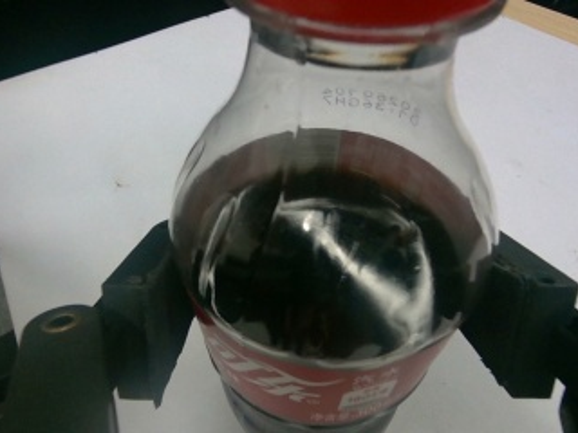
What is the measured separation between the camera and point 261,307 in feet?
0.22

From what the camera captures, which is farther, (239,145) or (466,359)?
(466,359)

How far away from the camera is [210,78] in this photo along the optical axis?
13.77 inches

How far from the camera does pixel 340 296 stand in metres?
0.07

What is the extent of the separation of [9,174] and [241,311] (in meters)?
0.29

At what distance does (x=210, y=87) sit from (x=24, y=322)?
0.23 metres

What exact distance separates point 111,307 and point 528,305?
0.08 metres

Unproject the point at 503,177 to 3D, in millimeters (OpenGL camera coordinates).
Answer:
(143, 26, -262)

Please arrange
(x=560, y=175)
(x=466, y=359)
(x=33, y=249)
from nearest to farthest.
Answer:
(x=466, y=359) < (x=33, y=249) < (x=560, y=175)

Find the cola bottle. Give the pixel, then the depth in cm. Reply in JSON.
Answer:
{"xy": [327, 271], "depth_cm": 6.5}

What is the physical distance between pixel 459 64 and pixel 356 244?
0.35 metres

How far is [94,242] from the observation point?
24.2 centimetres

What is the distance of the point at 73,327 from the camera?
67mm

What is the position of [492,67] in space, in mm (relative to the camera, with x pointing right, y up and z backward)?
(179, 131, -345)

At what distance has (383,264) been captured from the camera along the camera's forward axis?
0.07 metres

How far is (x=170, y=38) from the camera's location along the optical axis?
0.40 m

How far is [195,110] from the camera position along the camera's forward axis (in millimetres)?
321
